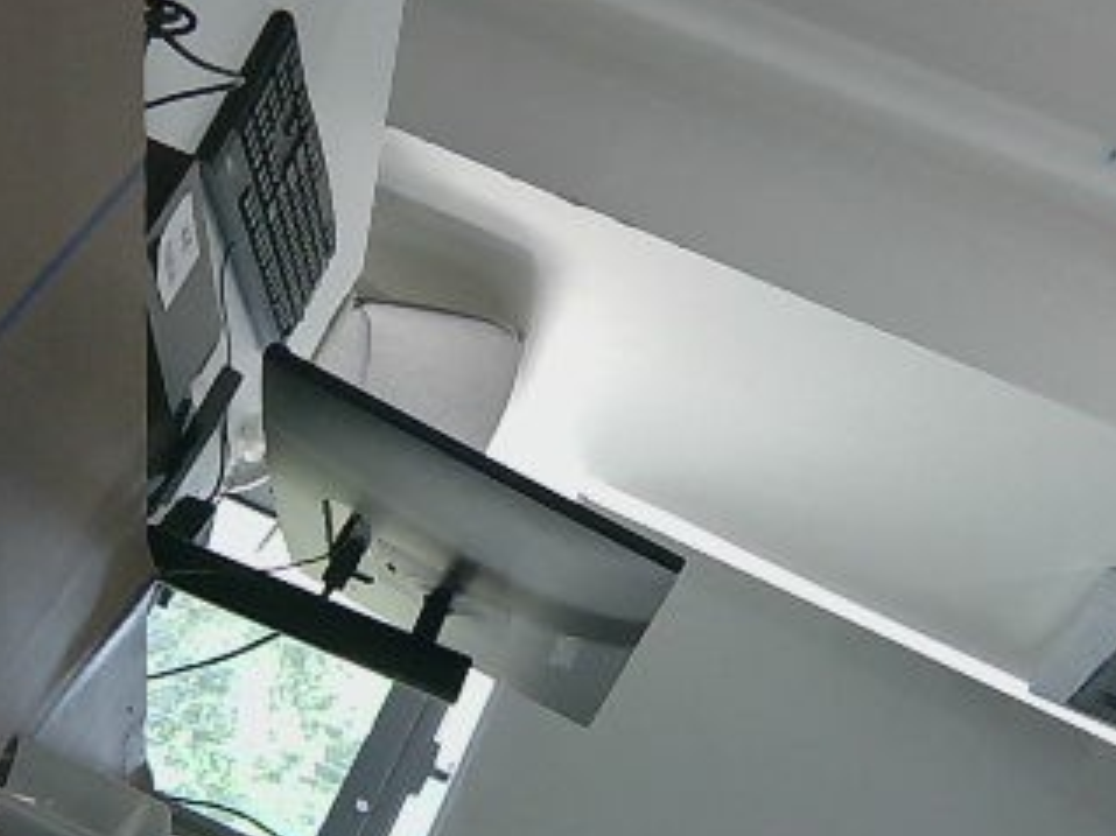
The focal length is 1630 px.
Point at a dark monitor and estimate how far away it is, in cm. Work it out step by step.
Location: (449, 540)
Edges: (267, 449), (636, 642)
Span in the image = sqrt((636 - 267)**2 + (642 - 449)**2) = 416 px
True span ~ 31.1 cm
Depth = focal length * true span / span in the image = 1630 * 31.1 / 416 = 121.9 cm
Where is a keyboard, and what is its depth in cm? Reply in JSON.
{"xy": [260, 155], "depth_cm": 131.3}
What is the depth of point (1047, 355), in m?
2.397
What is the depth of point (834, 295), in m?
2.415
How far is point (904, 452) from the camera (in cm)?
256.5
